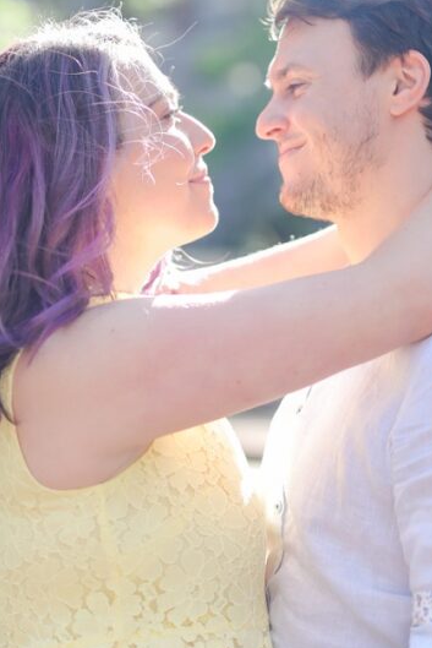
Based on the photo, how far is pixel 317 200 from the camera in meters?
2.24

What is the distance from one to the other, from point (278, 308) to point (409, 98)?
52 centimetres

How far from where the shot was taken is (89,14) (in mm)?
2300

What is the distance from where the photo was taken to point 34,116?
1975 millimetres

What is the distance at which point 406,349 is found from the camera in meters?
1.95

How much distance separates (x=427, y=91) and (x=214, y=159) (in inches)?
678

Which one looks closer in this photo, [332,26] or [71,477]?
[71,477]

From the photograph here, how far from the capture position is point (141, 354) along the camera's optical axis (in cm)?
182

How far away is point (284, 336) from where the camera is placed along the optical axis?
1803 millimetres

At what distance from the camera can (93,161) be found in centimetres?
198

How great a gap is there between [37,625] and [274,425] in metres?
0.61

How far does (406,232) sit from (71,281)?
17.9 inches

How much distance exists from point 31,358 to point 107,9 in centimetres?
79

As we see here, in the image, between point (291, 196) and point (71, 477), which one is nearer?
point (71, 477)

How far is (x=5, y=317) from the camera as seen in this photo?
191 cm

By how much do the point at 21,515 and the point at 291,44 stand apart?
2.78 feet

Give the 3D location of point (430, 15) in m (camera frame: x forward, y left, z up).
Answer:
(2.19, -0.33, 0.48)

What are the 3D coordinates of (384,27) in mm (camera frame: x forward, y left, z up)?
(2172, -259, 455)

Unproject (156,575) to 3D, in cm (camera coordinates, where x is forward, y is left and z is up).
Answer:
(192, 8, -33)

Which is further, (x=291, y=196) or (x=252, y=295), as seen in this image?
(x=291, y=196)

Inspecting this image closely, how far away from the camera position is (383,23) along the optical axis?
7.13 ft
